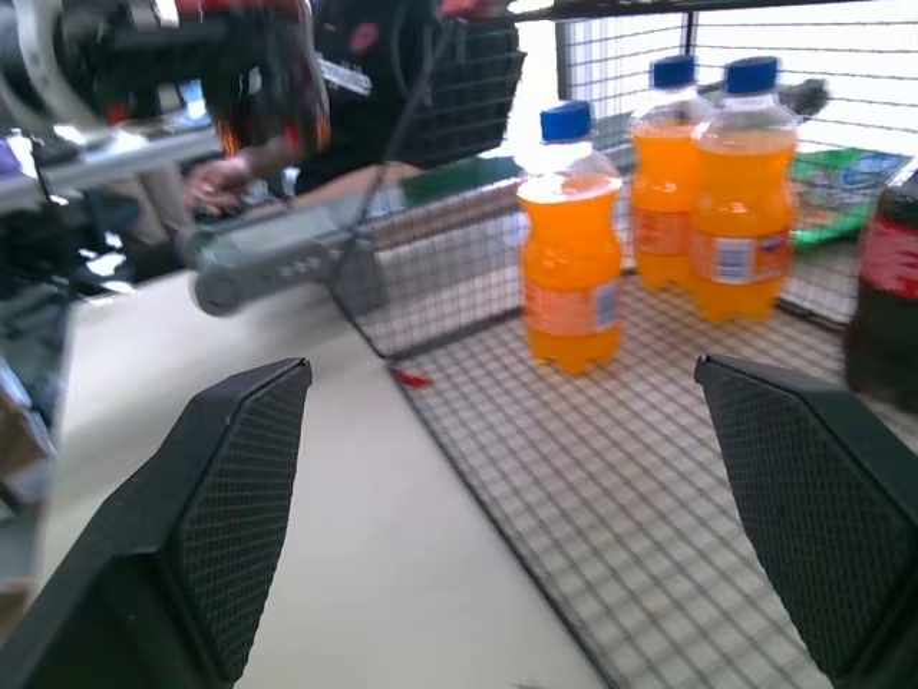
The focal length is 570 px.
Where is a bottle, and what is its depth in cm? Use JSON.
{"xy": [748, 142], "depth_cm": 32.7}
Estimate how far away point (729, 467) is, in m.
0.093
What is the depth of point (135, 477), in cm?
6.3
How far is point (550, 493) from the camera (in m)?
0.289
